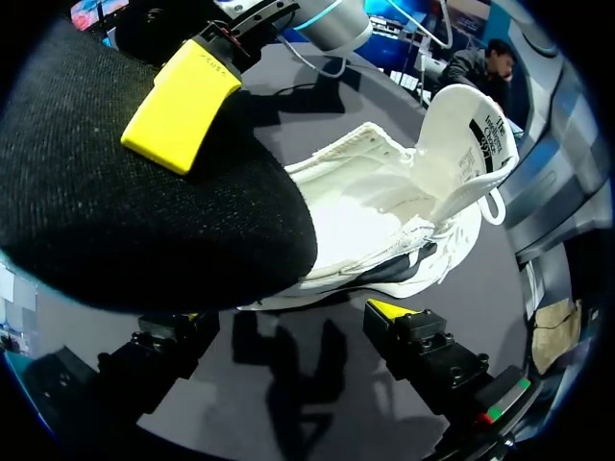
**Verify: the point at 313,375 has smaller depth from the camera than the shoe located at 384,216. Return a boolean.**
true

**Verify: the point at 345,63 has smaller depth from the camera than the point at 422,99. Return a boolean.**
true

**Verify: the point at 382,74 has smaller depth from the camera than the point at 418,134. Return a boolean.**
false

